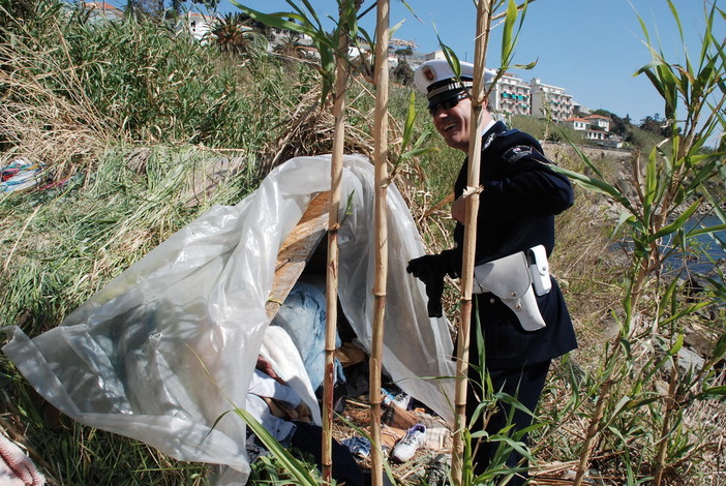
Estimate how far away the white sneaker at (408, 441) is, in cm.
257.8
